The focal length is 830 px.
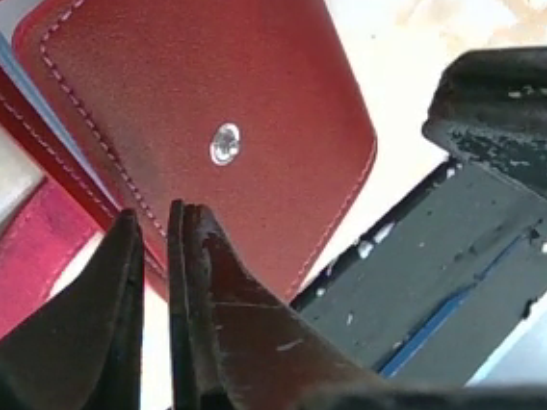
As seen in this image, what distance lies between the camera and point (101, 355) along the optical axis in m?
0.081

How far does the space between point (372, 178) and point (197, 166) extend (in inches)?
4.27

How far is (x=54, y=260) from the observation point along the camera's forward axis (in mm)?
183

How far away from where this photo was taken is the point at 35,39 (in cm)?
13.1

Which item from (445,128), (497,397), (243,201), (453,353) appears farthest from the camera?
(453,353)

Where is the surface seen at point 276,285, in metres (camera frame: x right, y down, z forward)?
(0.000, 0.018, 0.198)

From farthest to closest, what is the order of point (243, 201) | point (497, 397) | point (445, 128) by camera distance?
point (243, 201), point (445, 128), point (497, 397)

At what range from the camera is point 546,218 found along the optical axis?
367 mm

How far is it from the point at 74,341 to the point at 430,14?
0.197 m

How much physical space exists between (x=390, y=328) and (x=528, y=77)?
0.625ft

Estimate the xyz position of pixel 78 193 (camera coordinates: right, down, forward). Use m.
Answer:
(-0.041, -0.002, 0.169)

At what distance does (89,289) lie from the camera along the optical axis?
10.3 centimetres

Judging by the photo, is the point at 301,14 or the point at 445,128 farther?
the point at 301,14

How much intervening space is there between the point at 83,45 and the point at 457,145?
2.62 inches

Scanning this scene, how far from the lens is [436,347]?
340 millimetres

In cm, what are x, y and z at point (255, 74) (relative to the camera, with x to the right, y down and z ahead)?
(-0.4, -2.8, 17.8)

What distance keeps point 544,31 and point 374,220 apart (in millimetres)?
101

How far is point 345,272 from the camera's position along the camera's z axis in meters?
0.279

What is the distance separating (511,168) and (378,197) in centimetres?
12.9

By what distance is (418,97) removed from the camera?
270 mm

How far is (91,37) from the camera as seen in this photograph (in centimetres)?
14.0
